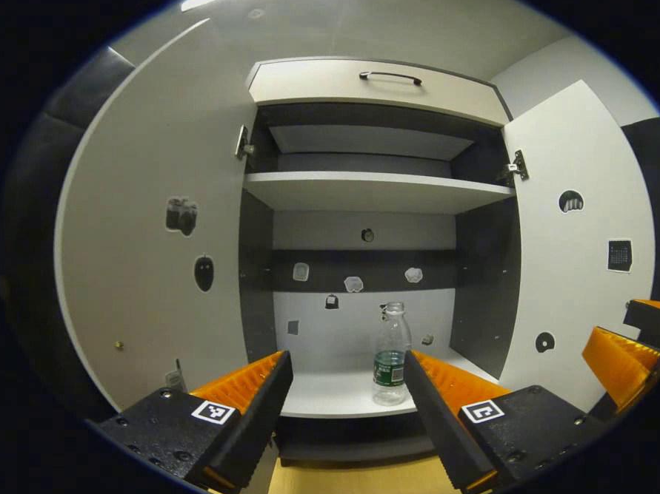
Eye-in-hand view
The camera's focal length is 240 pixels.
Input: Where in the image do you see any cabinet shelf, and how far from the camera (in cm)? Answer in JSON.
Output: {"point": [334, 394], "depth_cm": 37.3}
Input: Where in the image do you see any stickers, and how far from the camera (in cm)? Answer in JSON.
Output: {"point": [353, 283], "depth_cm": 56.6}
